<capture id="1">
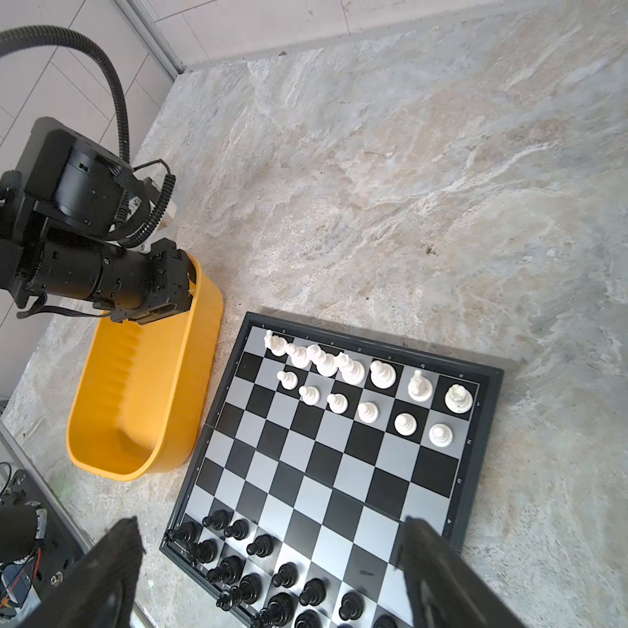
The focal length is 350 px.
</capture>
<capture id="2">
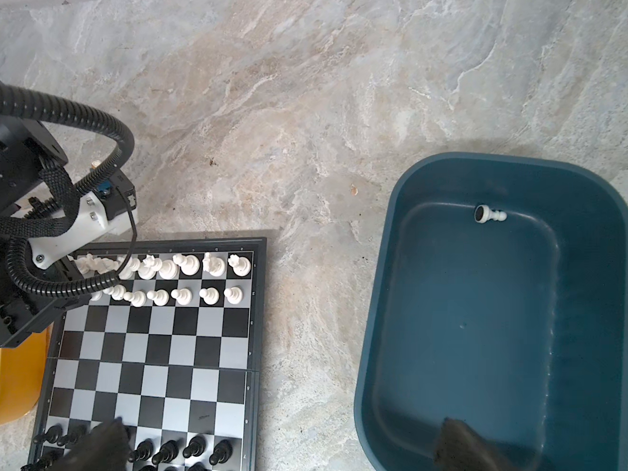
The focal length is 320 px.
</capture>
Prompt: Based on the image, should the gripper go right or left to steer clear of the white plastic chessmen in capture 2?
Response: Right

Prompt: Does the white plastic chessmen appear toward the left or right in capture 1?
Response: Right

